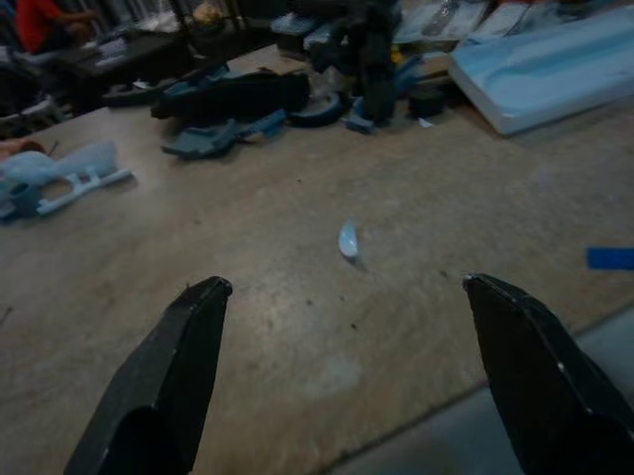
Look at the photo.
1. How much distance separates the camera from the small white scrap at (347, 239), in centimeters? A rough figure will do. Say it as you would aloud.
Twenty-seven centimetres.
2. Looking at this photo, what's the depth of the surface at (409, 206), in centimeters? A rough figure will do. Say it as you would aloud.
Twenty-eight centimetres.
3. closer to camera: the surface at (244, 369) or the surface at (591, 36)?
The surface at (244, 369).
